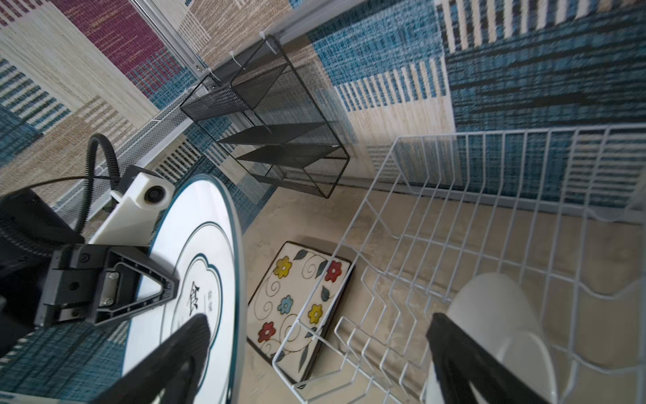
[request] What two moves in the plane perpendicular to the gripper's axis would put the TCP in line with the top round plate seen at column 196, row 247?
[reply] 4.2 inches to the left, 1.3 inches down
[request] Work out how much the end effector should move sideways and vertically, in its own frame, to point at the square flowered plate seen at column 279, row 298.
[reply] 3.6 inches to the left, 12.4 inches down
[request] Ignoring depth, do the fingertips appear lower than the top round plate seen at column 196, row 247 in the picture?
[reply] yes
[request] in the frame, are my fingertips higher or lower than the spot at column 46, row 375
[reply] higher
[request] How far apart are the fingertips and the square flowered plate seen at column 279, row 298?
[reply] 17.4 inches
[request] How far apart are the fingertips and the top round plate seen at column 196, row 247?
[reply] 5.7 inches
